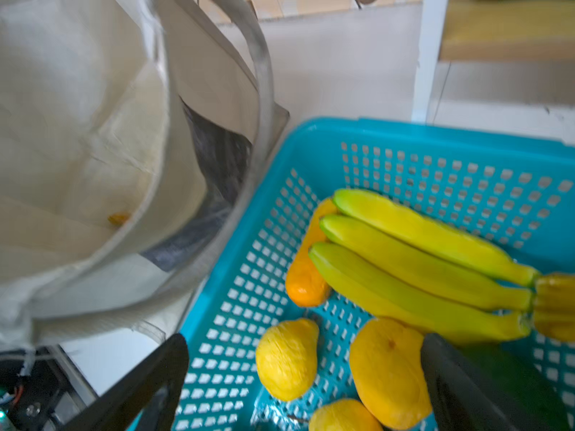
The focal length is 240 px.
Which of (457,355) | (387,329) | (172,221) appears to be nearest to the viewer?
(457,355)

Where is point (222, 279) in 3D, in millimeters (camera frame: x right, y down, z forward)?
(-51, 48, 201)

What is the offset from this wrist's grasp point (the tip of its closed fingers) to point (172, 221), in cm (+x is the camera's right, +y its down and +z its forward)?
(-6.9, -4.5, 4.3)

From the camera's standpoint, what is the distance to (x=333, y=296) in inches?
10.16

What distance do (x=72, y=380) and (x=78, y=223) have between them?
0.683ft

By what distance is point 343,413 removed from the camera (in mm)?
184

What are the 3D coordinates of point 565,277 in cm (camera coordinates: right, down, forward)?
(16.1, 3.4, 12.9)

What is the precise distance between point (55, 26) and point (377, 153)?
0.328 meters

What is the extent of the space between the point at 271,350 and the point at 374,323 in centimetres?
9.0

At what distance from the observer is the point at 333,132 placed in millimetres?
221

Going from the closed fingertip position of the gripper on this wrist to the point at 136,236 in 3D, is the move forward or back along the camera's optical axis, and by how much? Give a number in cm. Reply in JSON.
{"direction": "forward", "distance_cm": 2.4}

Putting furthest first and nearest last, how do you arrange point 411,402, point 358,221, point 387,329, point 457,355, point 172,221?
point 358,221, point 387,329, point 411,402, point 172,221, point 457,355

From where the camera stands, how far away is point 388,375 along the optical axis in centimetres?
16.8

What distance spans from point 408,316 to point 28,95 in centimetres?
40.8

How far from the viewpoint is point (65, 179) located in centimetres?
28.7

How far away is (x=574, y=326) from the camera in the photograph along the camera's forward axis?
118 millimetres

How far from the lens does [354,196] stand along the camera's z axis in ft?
0.726

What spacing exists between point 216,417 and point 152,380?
0.194m

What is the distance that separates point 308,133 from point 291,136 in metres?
0.016

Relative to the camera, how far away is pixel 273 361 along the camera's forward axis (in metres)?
0.208

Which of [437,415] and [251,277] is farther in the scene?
[251,277]

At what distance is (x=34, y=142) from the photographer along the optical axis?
0.855ft

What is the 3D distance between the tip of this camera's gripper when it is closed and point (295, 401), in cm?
18.3

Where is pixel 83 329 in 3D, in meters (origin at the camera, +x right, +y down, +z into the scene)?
(-0.105, 0.055, 0.135)

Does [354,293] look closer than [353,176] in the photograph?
Yes

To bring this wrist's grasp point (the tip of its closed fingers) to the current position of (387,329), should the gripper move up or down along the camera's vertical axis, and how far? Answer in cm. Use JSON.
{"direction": "down", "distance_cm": 3.7}

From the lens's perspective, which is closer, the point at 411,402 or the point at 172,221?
the point at 172,221
